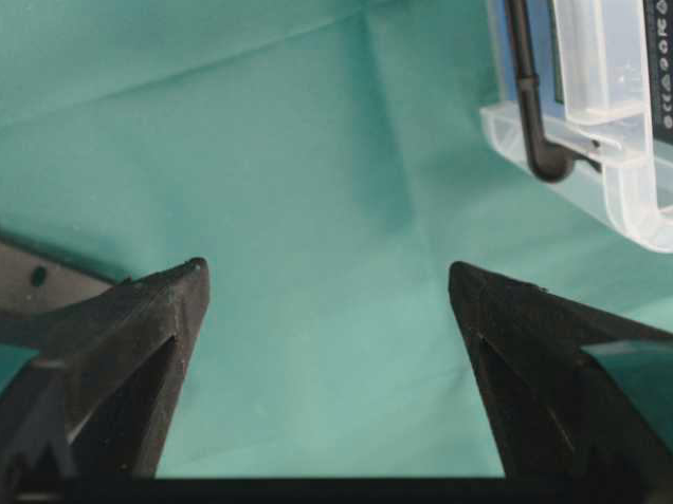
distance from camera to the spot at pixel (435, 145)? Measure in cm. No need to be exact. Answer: 40
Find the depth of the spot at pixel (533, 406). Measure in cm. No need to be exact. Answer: 13
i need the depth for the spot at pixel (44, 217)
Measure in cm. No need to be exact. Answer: 38
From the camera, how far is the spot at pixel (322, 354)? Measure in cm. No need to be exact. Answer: 44
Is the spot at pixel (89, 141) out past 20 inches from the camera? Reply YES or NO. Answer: NO
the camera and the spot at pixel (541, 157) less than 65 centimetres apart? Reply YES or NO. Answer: YES
